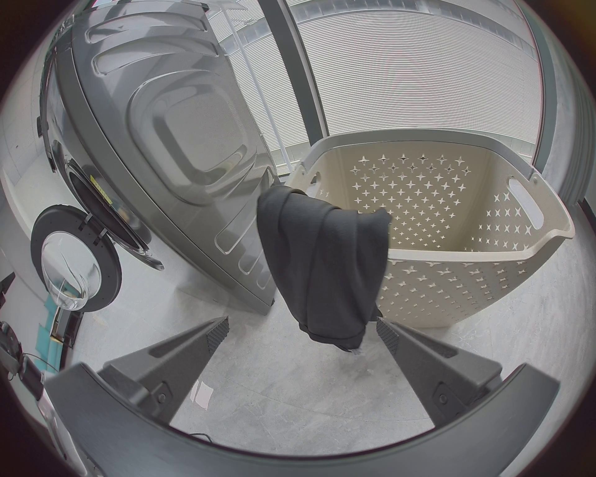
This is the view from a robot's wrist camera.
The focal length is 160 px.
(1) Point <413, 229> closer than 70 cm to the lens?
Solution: yes
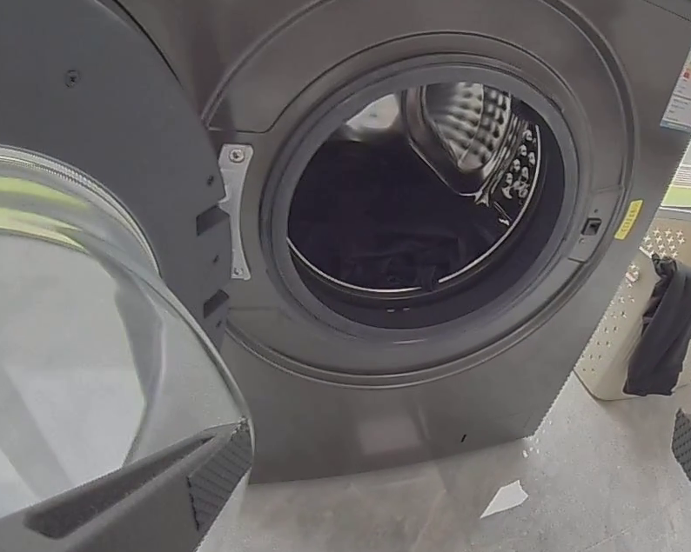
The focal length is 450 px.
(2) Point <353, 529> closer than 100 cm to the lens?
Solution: yes
